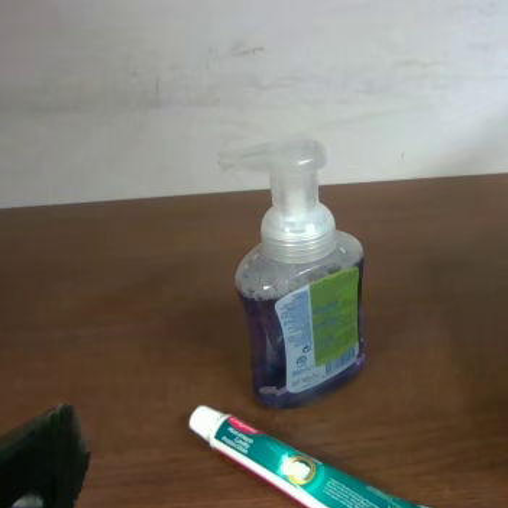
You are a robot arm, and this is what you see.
What is the forward (approach-axis) distance from the jaw tips to the toothpaste tube at <330, 492> (centimetres)? Use a full sentence. Answer: Depth-wise, along the approach, the toothpaste tube at <330, 492> lies in front of the fingers by 9.3cm.
Advance the TCP 24cm along its approach direction: would it remain short of the soap pump bottle at <301, 269>? Answer: No
You're looking through the wrist camera. How would you move to aim straight at the toothpaste tube at <330, 492> (centimetres)? Use a full sentence. Answer: The in-plane displacement between the gripper axis and the toothpaste tube at <330, 492> amounts to 0.9cm right and 14.0cm down.
Tell me the sideways distance I'd have to cover to line up with the soap pump bottle at <301, 269>. Report lengths in centimetres. Use a full sentence. Answer: The TCP must translate sideways to align with the soap pump bottle at <301, 269>, by 0.6cm left.
